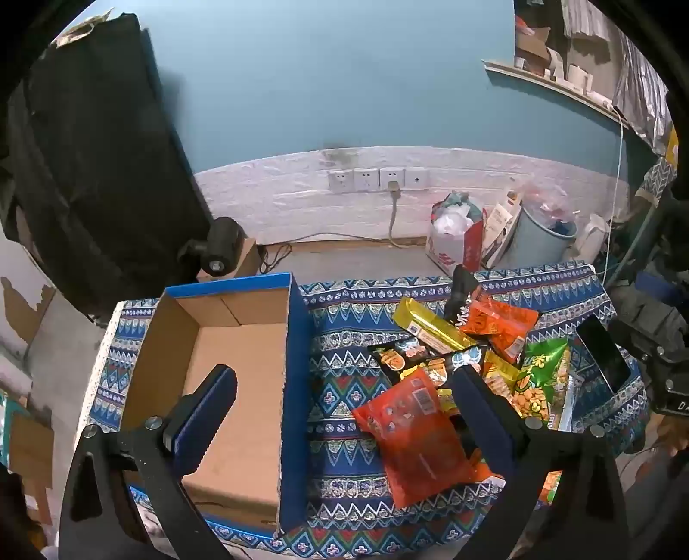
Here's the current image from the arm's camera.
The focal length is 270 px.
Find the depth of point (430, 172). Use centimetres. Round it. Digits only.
80
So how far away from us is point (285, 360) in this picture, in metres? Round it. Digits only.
0.25
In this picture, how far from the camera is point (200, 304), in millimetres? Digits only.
385
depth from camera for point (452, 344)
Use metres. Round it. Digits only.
0.34
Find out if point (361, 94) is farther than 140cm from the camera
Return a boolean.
False
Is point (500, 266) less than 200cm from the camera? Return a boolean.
True
